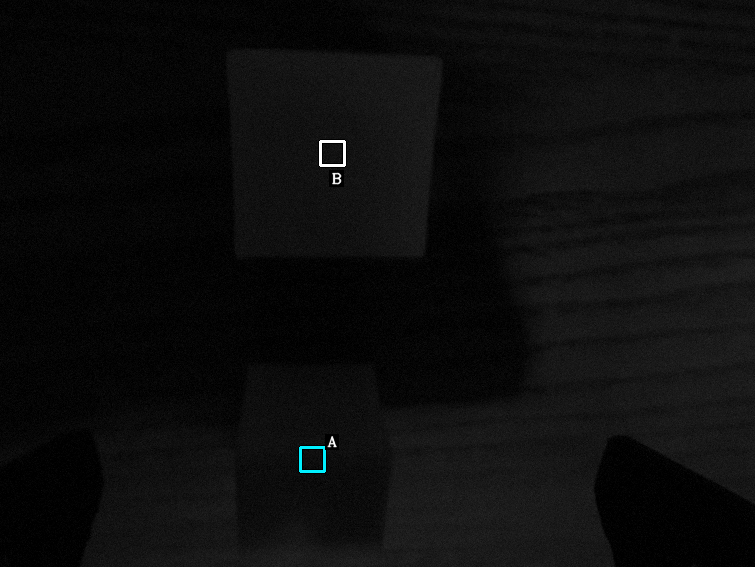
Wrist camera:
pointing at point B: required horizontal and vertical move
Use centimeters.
Left 0.1cm / up 5.9cm
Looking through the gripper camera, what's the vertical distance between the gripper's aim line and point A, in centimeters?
Up 1.1cm
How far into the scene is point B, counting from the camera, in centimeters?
6.5cm
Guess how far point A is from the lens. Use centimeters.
8.4cm
